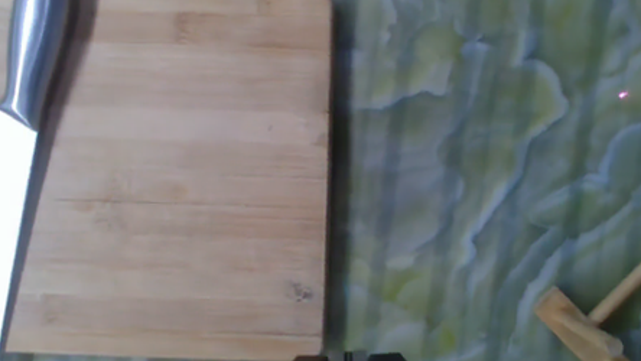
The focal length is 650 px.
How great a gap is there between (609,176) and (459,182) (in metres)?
0.096

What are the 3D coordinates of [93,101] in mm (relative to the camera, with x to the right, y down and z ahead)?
(-144, -50, 427)

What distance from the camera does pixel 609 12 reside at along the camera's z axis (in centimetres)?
41.0

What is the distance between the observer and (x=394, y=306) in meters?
0.426

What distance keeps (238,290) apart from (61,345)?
120 mm

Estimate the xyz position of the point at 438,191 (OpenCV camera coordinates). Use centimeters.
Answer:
(7.7, 0.7, 42.3)

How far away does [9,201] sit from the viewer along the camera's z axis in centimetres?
42.9

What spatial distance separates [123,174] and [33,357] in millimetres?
141

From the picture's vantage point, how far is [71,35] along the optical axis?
42.8cm

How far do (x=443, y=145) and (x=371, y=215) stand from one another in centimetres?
6.6

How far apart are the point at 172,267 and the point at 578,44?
0.297 metres

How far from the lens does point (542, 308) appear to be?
402 mm

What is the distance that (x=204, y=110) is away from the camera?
0.421 m

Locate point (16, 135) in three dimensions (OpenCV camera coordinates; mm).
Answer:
(-191, -29, 427)

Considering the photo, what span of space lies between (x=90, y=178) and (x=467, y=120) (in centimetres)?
24.5

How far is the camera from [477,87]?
419 mm

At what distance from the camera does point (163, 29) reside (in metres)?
0.423

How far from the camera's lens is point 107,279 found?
0.427 m
